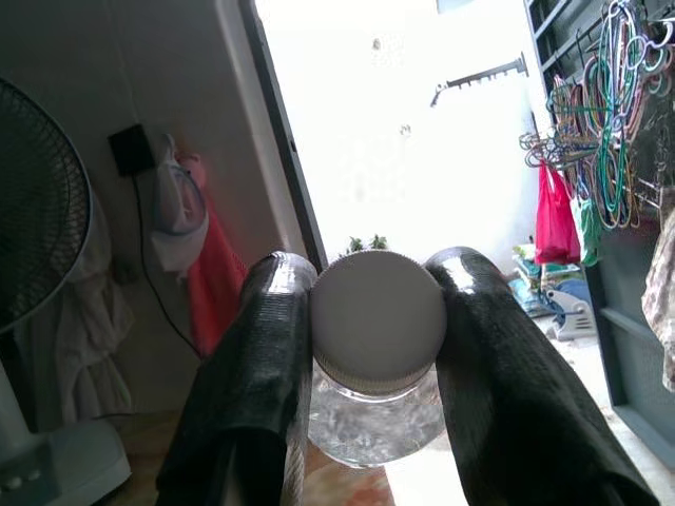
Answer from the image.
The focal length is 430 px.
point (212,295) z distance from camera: 81.4 cm
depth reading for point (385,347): 8.1 cm
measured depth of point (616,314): 120.6 cm
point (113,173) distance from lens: 84.8 cm
